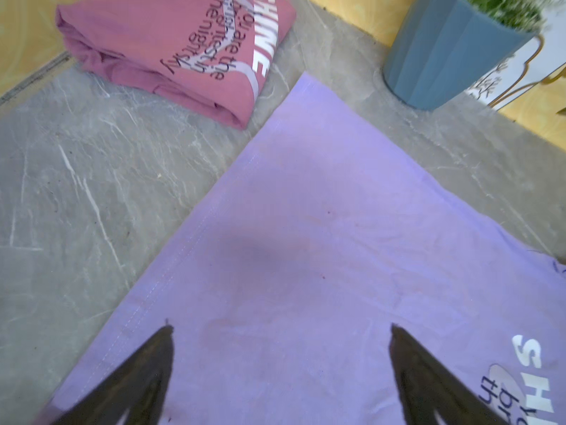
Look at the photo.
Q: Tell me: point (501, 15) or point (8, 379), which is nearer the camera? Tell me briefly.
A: That would be point (8, 379).
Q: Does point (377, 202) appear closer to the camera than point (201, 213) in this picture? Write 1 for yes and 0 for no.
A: 0
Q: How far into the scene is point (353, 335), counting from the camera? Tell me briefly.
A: Depth: 8.5 in.
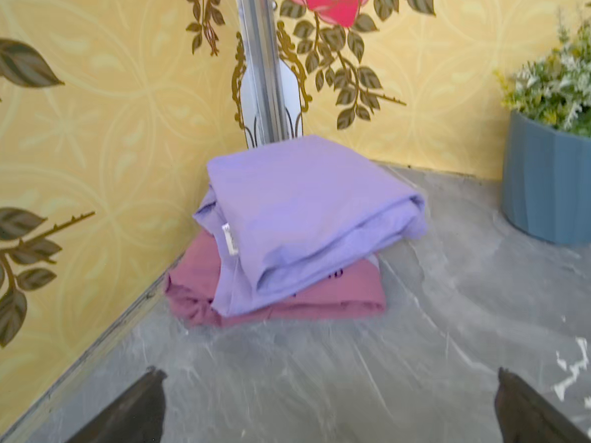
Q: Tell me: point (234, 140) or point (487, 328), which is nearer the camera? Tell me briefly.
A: That would be point (487, 328).
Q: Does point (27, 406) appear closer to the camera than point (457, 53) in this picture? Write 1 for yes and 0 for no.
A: 1
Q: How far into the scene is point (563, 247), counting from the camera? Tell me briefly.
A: Depth: 13.2 in.
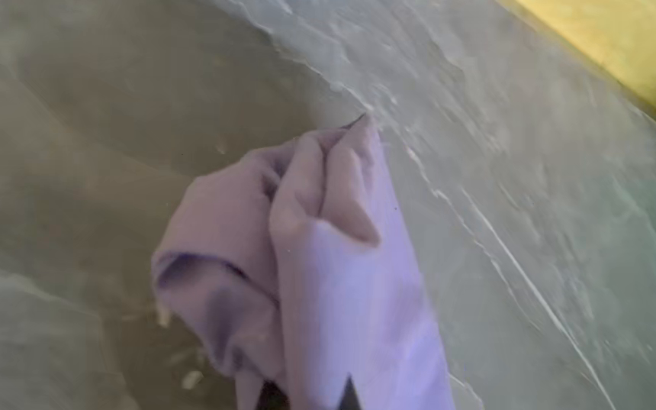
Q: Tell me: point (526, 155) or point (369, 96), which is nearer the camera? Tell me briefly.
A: That would be point (369, 96).
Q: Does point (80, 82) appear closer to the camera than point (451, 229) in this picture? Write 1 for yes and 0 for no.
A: 1
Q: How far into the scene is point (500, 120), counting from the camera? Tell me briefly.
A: Depth: 15.1 in.
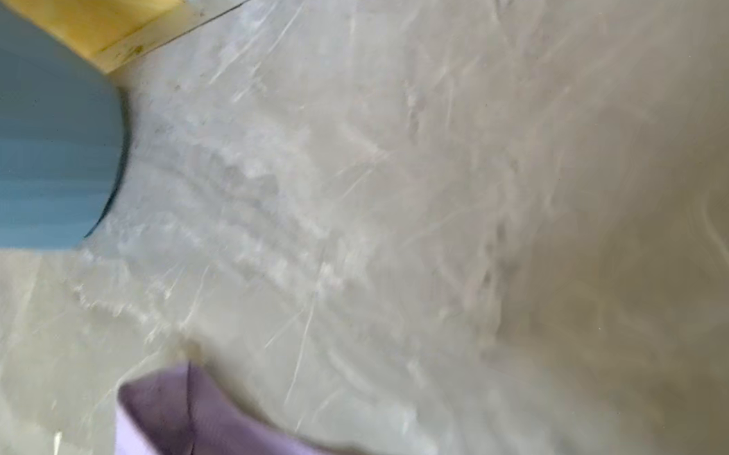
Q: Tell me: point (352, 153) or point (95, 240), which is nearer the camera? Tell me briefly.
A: That would be point (352, 153).
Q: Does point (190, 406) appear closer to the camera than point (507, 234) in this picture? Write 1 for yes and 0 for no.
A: 0
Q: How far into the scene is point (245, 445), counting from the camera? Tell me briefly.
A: Depth: 6.9 in.
